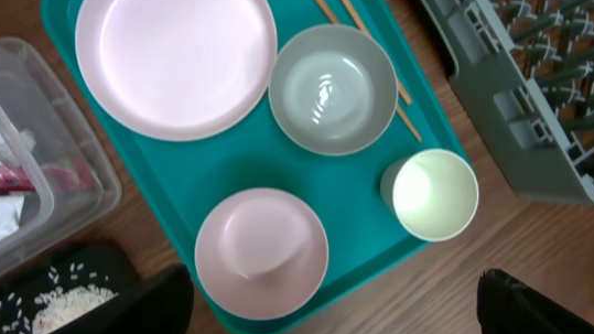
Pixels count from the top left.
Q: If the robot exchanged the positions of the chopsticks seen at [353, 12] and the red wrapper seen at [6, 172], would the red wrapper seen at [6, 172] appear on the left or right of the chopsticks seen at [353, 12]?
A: right
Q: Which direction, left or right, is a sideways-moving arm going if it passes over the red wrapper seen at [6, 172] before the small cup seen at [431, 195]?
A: right
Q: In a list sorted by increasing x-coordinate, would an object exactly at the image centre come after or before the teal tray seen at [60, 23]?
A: after
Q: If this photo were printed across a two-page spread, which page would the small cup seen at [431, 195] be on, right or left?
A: right
